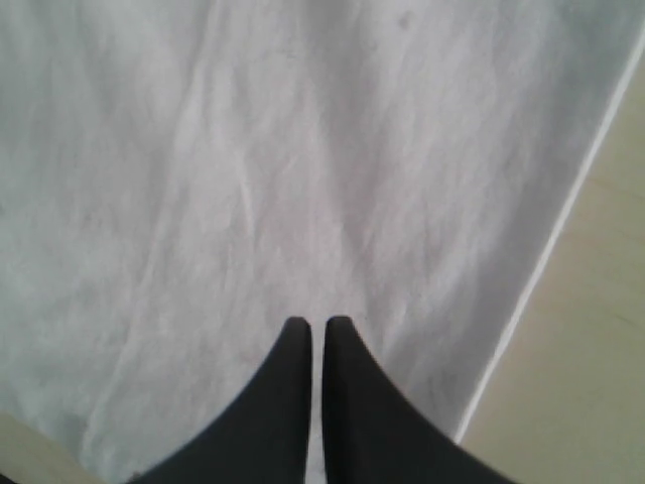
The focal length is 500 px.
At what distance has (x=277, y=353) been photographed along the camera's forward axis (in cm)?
9.7

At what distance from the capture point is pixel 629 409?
0.153 m

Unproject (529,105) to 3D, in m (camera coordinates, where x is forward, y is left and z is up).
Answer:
(0.133, -0.056, 0.031)

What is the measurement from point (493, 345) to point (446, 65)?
0.279ft

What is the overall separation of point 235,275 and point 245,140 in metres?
0.046

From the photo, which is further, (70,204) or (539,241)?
(70,204)

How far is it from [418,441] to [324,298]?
9.5 centimetres

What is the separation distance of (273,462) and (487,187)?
10.3 centimetres

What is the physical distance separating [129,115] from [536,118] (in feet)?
0.407

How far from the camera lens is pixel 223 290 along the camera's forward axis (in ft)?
0.564

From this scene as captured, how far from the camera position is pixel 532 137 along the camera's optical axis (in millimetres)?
135

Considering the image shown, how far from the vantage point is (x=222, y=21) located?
14.9 cm

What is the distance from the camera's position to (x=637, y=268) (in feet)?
0.467

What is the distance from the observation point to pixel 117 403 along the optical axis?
19.3 centimetres

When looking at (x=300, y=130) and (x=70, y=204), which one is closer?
(x=300, y=130)

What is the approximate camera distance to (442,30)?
0.440 ft

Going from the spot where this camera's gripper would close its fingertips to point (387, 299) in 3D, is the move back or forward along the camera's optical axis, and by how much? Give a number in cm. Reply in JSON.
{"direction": "forward", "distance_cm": 3.8}

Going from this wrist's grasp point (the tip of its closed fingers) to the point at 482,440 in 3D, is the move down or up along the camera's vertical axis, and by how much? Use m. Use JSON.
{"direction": "down", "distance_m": 0.040}

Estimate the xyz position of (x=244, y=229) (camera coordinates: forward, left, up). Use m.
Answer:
(0.164, 0.025, -0.002)

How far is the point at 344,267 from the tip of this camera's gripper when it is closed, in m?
0.043

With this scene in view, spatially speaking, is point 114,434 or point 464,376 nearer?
point 464,376

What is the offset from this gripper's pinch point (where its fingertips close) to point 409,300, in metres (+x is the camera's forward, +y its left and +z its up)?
(0.037, -0.029, 0.007)

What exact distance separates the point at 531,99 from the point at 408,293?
0.066 m

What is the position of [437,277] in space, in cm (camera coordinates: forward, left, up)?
(15.2, -3.6, -1.7)

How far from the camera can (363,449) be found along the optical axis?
0.220 feet
